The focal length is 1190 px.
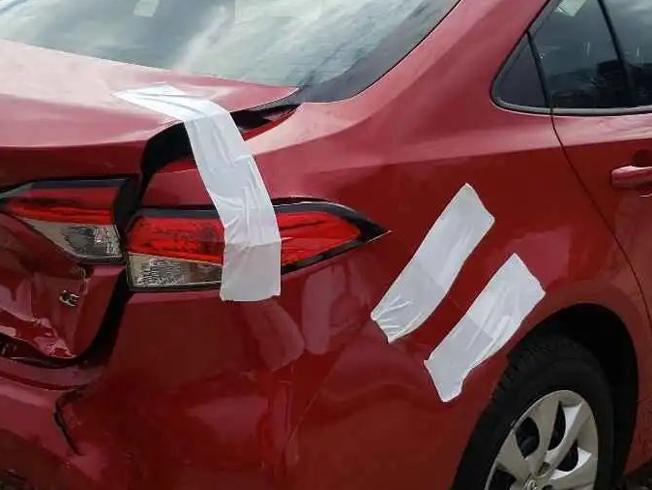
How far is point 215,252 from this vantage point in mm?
2165

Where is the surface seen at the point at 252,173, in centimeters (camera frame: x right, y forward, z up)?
(-14, 223, 13)

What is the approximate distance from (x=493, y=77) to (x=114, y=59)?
90 cm

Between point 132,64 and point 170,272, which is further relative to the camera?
point 132,64

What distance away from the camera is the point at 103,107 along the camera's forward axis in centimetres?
234

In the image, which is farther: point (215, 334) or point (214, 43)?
point (214, 43)

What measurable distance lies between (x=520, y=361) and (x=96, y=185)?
1051 mm

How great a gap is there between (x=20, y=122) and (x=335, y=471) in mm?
907

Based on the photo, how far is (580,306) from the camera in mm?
2799

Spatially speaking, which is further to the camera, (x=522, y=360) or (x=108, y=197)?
(x=522, y=360)

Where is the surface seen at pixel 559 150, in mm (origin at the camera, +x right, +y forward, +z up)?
(542, 2737, 219)

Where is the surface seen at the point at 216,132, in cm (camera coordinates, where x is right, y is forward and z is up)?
(-21, 226, 21)

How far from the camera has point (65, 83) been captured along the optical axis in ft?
8.36

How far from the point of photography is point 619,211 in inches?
113

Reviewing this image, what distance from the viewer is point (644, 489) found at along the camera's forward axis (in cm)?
370

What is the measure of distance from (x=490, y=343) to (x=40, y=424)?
3.08 feet

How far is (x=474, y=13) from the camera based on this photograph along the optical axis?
2740 millimetres

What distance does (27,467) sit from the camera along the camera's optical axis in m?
2.35

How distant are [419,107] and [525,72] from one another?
1.29 feet

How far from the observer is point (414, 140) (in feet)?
8.06

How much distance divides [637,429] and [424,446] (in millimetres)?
943
